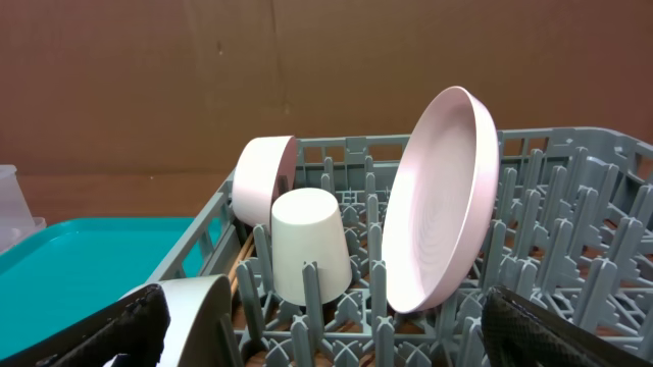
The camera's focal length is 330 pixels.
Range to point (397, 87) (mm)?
553 millimetres

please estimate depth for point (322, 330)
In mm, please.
276 millimetres

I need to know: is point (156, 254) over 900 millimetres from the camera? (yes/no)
no

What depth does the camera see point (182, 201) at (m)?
0.564 metres

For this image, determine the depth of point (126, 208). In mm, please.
557 millimetres

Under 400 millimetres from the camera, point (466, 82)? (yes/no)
no

